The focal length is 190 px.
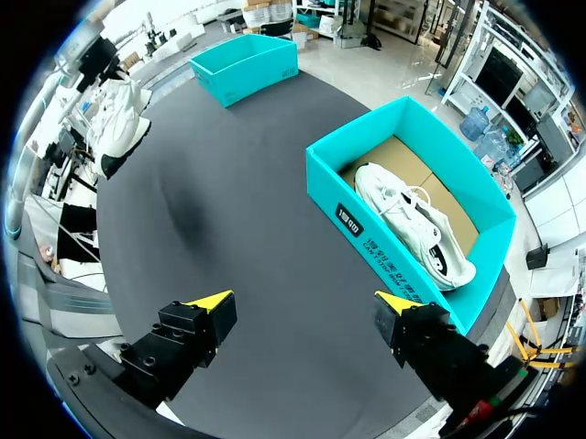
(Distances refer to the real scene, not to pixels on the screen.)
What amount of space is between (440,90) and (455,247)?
2802 millimetres

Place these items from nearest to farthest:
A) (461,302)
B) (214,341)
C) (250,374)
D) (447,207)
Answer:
(214,341)
(461,302)
(250,374)
(447,207)

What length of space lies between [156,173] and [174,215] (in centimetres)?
18.9

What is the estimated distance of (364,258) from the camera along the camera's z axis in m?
0.340

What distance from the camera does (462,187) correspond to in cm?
31.5

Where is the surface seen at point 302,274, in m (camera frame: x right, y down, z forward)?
(0.016, 0.101, 0.343)

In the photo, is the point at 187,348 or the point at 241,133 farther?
the point at 241,133

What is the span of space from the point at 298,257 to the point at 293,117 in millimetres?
372

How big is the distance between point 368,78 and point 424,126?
2169mm

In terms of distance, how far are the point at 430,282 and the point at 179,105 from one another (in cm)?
93.1

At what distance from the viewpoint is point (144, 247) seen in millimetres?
389

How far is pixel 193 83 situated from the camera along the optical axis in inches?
25.34

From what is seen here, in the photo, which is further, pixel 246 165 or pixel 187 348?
pixel 246 165

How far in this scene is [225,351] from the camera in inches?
11.84

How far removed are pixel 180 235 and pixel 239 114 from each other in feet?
1.255

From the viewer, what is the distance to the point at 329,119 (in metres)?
0.465

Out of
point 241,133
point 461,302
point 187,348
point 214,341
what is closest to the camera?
point 187,348

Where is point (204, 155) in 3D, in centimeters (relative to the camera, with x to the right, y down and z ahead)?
(-24.2, -17.3, 46.2)

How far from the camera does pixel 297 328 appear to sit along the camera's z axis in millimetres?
310

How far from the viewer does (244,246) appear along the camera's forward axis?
0.370 m

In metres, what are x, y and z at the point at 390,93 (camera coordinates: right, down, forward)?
(1.067, -1.451, 1.631)

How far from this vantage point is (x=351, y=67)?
6.102ft

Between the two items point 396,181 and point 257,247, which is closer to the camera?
point 396,181
